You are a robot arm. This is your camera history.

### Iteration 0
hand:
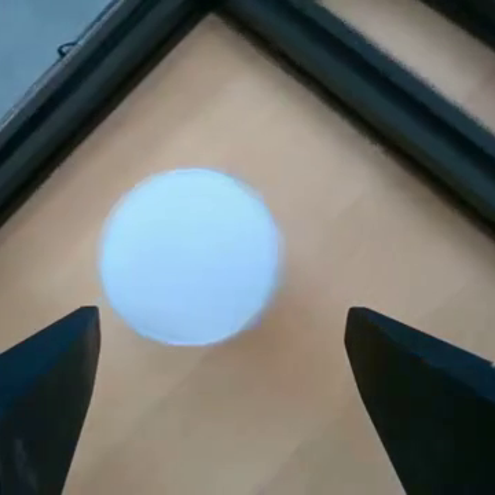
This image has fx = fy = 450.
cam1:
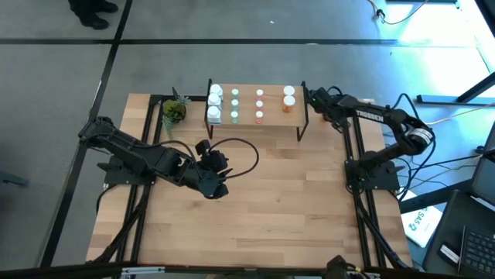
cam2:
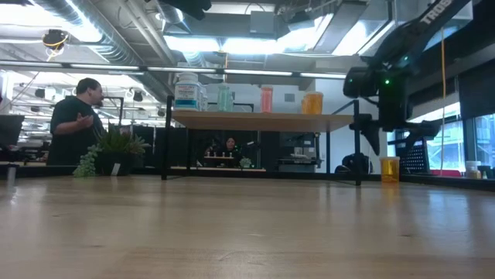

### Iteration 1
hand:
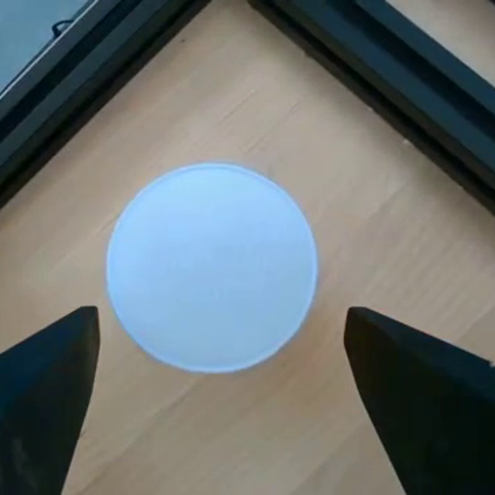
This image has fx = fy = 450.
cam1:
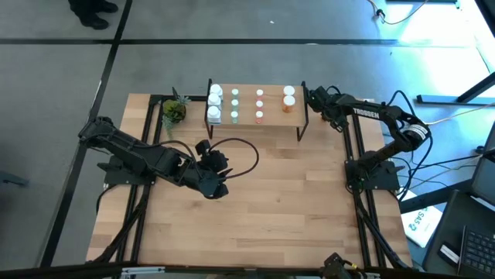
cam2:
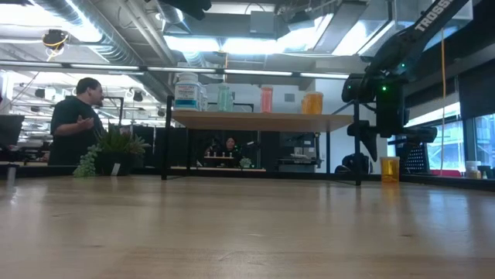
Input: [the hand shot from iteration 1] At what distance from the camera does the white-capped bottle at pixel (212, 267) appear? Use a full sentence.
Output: The estimated depth of the white-capped bottle at pixel (212, 267) from the camera is 9 cm.
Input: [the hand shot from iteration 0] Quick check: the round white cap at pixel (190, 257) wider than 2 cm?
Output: yes
